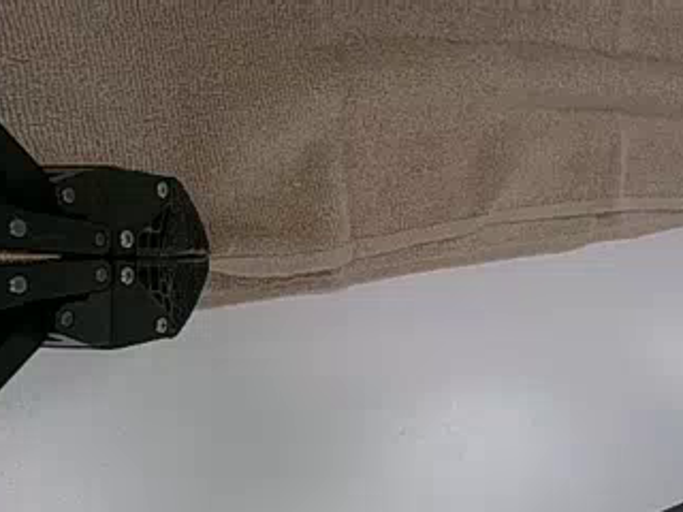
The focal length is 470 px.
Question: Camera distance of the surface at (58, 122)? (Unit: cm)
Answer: Roughly 19.0 centimeters

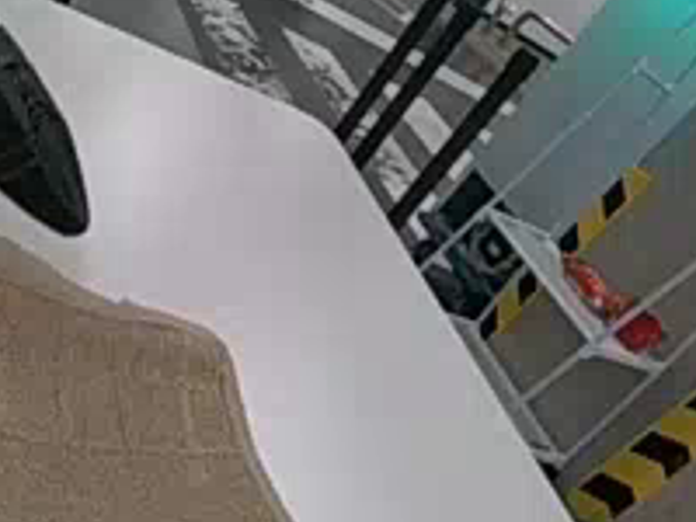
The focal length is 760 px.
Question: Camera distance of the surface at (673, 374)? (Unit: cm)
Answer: Roughly 216.7 centimeters

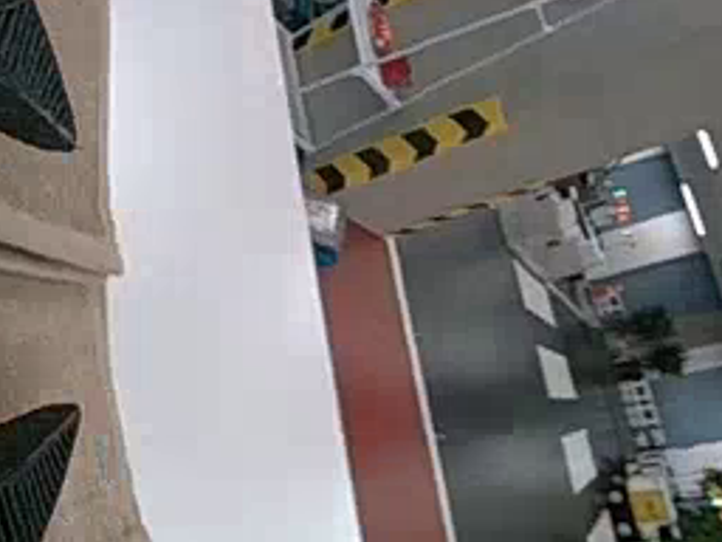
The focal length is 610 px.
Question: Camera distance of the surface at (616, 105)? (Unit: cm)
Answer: Roughly 222.4 centimeters

